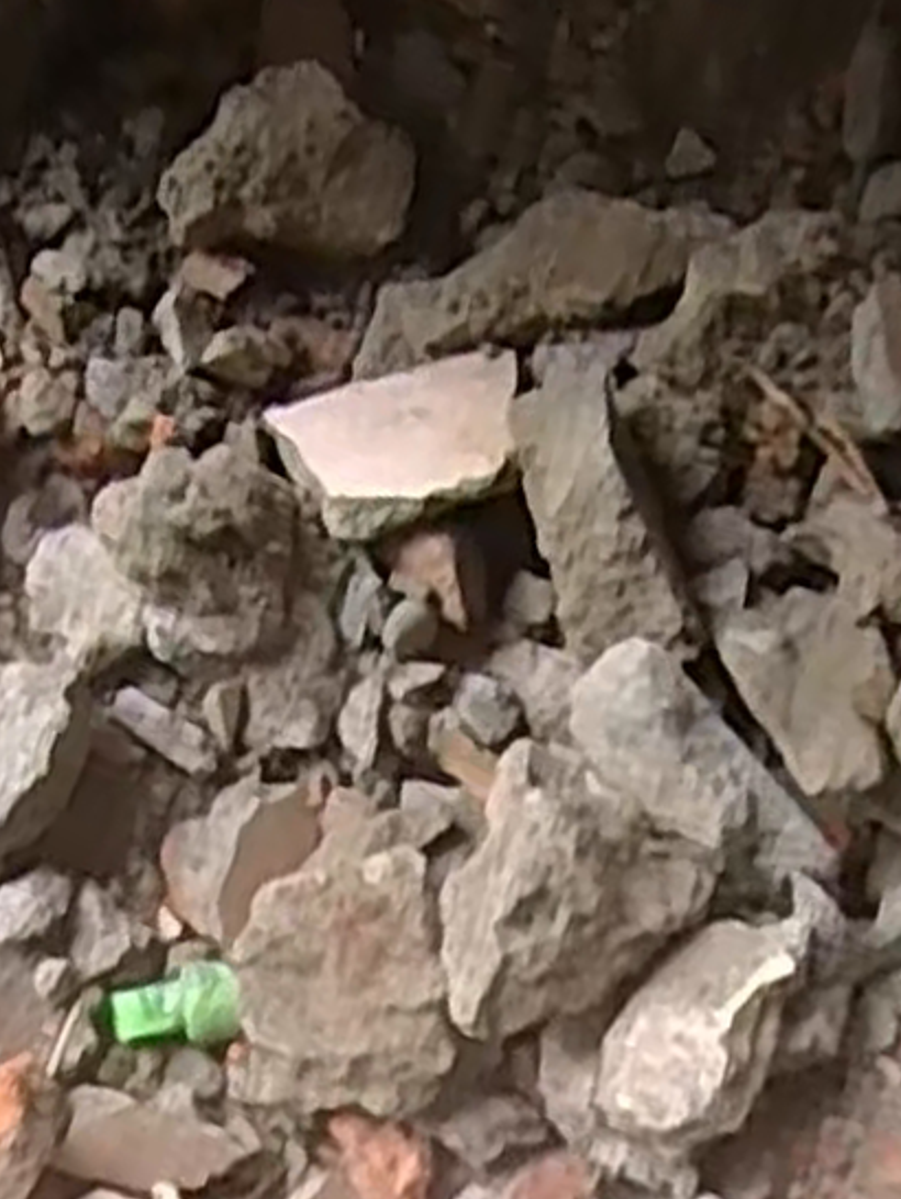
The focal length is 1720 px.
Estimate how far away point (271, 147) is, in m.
0.470
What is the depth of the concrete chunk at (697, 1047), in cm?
43.0
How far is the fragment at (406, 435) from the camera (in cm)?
48.1
